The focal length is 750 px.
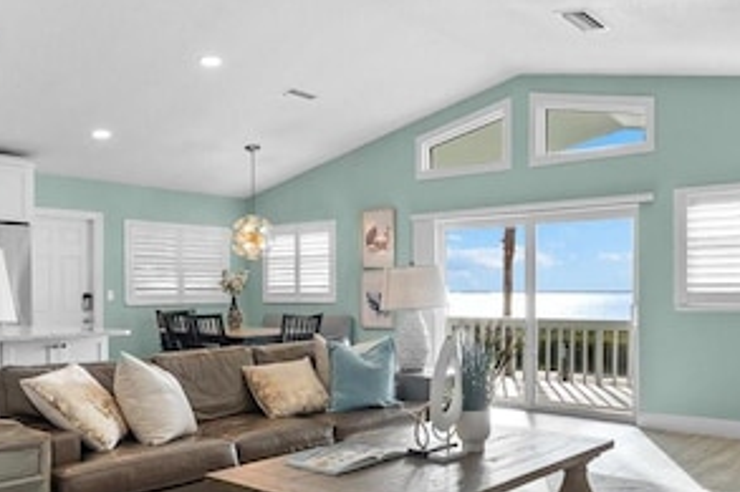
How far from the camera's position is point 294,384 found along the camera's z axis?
14.5ft

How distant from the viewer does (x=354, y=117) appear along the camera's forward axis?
754 centimetres

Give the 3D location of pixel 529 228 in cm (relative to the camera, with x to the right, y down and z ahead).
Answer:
(150, -16, 684)

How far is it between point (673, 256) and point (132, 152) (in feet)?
17.4

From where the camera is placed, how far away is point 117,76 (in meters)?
6.08

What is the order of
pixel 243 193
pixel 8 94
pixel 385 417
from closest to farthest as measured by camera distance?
1. pixel 385 417
2. pixel 8 94
3. pixel 243 193

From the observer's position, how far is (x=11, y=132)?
704cm

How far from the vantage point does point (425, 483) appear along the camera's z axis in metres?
2.64

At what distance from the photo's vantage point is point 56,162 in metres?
8.08

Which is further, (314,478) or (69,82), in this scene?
(69,82)

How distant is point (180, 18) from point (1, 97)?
193 cm

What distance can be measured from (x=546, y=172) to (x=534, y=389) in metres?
2.02

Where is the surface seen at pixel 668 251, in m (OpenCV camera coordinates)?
(2.43, 0.04, 5.79)

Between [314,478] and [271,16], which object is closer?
[314,478]

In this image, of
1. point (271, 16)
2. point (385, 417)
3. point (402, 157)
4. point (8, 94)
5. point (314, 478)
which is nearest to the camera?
point (314, 478)

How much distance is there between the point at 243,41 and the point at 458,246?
2.96m

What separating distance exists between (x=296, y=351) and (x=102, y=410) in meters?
1.40

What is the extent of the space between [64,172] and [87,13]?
3.71 metres

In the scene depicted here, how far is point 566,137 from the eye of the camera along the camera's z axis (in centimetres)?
658

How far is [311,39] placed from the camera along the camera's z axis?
18.6 ft

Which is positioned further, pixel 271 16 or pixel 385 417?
pixel 271 16

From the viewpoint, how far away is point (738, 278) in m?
5.33

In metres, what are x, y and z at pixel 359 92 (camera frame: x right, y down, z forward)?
(-0.05, -1.35, 6.87)
